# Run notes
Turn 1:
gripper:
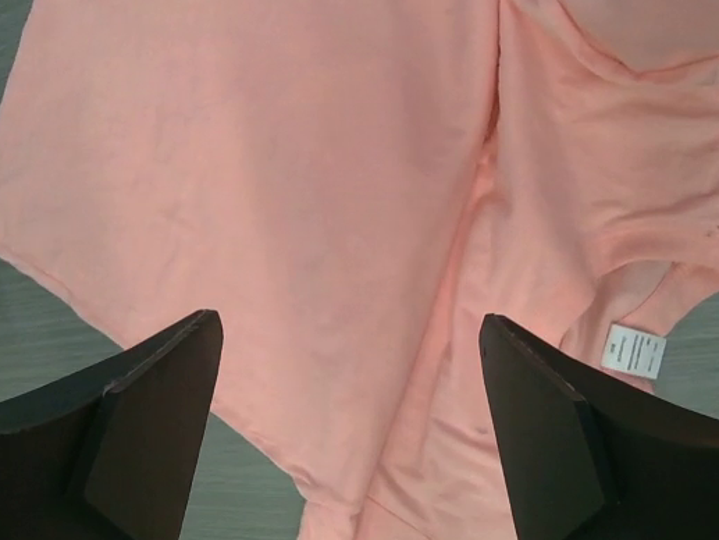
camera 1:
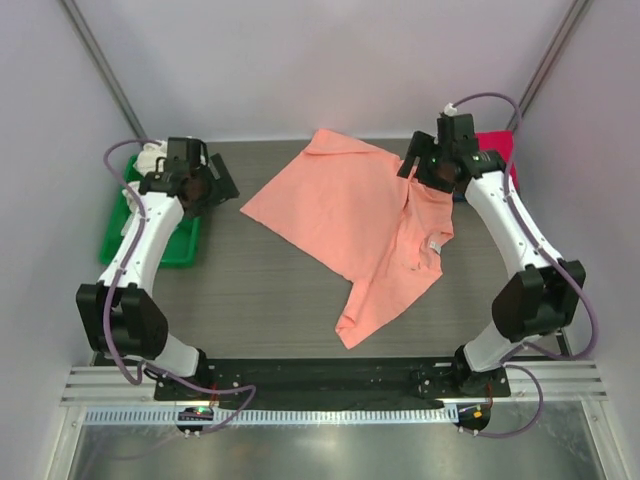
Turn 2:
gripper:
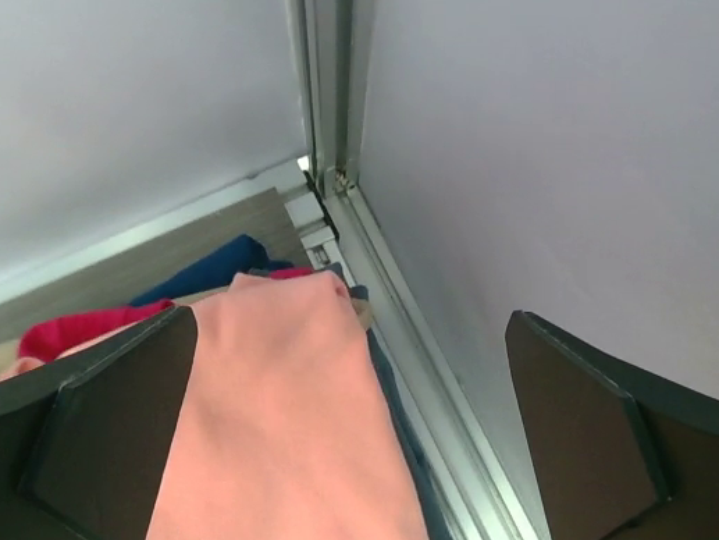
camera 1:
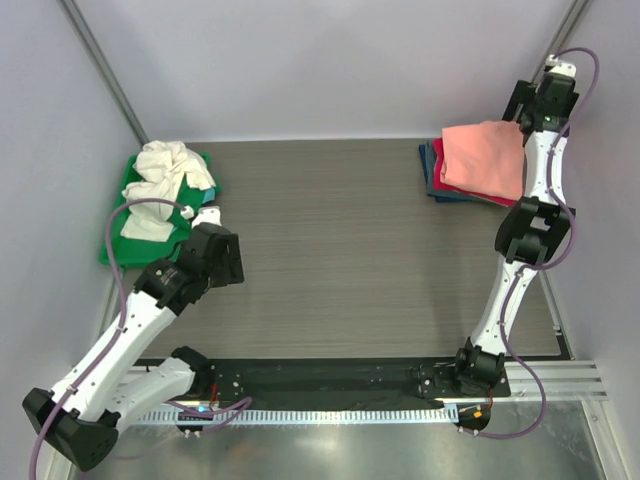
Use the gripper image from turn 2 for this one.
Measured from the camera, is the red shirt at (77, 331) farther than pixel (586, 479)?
Yes
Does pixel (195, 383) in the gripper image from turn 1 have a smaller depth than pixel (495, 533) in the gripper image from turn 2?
Yes
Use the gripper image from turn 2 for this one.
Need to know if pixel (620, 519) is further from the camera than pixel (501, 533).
No
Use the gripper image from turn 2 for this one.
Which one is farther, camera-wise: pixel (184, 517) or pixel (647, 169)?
Pixel (184, 517)
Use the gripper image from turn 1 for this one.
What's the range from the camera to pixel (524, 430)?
Around 111 millimetres
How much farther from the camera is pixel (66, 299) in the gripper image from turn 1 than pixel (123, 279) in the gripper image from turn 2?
101 millimetres
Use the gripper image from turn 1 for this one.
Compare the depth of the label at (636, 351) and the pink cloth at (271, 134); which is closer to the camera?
The label
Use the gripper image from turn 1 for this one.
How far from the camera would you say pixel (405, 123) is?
Around 348 millimetres
